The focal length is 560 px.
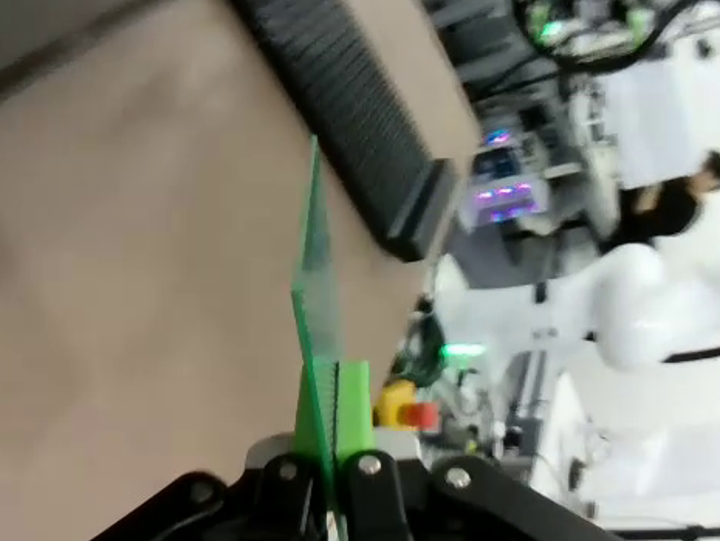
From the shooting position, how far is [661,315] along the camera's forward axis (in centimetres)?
74.2

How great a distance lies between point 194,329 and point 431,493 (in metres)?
0.34

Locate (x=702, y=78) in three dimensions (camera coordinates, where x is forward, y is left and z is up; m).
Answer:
(3.652, -2.712, 1.450)

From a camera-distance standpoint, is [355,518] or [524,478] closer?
[355,518]

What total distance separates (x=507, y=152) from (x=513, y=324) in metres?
1.97

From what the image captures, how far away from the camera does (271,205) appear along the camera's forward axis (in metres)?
0.50

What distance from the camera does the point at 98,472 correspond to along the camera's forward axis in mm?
324

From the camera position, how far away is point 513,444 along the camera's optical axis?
115.4cm

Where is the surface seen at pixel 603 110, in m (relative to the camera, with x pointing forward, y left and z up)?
(2.467, -1.185, 0.752)

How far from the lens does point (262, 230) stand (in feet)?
1.59

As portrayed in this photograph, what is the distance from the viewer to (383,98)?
2.150 feet

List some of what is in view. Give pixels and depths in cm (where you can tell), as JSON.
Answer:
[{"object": "board", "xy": [316, 287]}, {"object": "brown desk", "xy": [58, 264], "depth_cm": 32.3}]

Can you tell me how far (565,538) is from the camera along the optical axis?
0.280 ft

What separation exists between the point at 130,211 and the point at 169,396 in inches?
5.33

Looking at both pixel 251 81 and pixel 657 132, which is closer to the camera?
pixel 251 81

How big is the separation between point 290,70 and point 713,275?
2.158ft

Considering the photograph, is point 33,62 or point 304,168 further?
point 304,168

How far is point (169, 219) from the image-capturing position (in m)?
0.40
